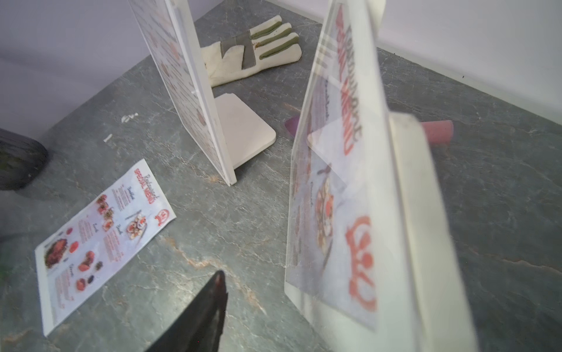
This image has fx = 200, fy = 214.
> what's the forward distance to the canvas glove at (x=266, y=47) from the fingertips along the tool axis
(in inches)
Looks like 15.8 in.
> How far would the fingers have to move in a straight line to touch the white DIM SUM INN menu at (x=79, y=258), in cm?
roughly 36.9 cm
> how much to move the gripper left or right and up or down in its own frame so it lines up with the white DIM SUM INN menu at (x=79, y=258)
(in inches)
Go 12.0 in left and 6.0 in down.
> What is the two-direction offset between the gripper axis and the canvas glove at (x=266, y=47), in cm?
Move 3.6 cm left and 11.9 cm up.
